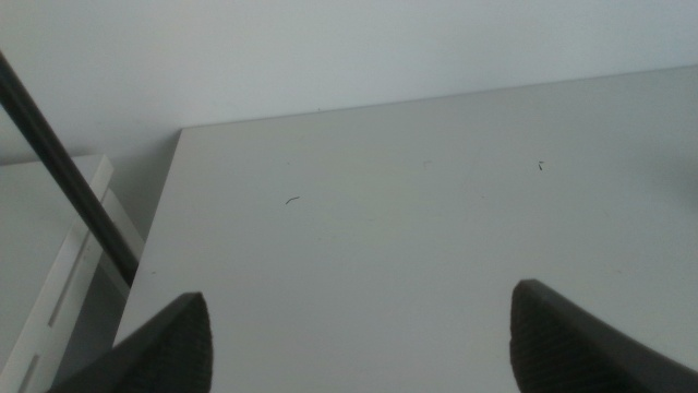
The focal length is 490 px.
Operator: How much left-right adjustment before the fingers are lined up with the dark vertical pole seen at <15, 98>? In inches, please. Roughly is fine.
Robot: left 9 in
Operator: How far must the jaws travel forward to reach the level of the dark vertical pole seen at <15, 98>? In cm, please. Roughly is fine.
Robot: 24 cm
